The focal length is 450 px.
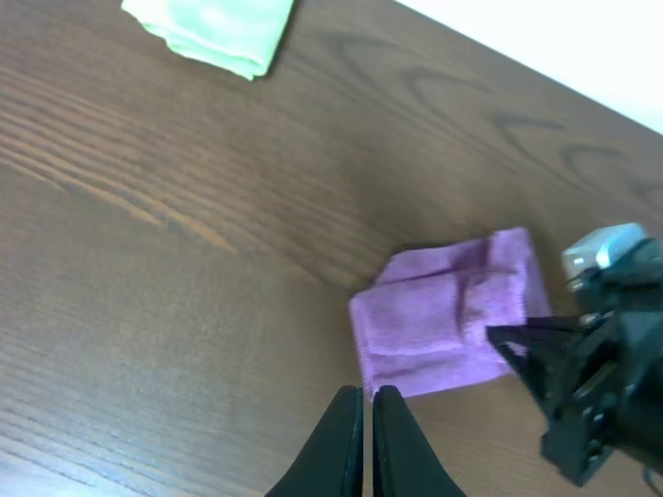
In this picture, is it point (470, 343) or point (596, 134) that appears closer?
point (470, 343)

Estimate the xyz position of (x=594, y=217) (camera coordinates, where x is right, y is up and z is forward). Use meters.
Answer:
(0.291, 0.034, 0.474)

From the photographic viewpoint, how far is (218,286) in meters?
0.36

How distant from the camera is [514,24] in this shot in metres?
0.50

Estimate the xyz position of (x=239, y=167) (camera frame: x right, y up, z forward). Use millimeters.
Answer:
(-78, 70, 394)

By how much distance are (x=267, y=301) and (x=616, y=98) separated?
0.51 m

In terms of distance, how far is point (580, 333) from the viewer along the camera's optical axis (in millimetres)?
252

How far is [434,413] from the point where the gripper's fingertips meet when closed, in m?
0.30

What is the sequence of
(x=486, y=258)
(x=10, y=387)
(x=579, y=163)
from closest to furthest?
(x=10, y=387), (x=486, y=258), (x=579, y=163)

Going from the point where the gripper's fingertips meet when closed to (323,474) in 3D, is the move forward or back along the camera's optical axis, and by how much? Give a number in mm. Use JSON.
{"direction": "back", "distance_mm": 36}

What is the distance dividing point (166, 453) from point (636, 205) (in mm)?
538

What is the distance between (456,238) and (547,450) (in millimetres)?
215

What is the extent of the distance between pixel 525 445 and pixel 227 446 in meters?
0.25

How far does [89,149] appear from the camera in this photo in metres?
0.37

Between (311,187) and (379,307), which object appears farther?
(311,187)

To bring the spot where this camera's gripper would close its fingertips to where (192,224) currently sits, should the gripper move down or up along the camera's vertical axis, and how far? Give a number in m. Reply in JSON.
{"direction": "up", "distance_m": 0.053}

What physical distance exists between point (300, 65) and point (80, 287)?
0.28 meters

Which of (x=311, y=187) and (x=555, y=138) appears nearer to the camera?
(x=311, y=187)

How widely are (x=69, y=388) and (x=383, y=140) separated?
1.077ft

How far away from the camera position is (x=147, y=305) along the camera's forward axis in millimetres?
341

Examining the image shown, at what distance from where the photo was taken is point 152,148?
1.251ft

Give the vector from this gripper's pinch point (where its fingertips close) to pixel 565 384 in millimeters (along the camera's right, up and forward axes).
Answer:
(122, -41, 141)

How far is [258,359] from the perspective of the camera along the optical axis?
34.7 cm

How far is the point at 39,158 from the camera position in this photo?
1.173ft

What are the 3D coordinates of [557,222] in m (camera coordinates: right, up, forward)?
(0.240, 0.027, 0.459)

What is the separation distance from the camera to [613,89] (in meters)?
0.53

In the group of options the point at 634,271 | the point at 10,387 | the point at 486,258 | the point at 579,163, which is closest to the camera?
the point at 634,271
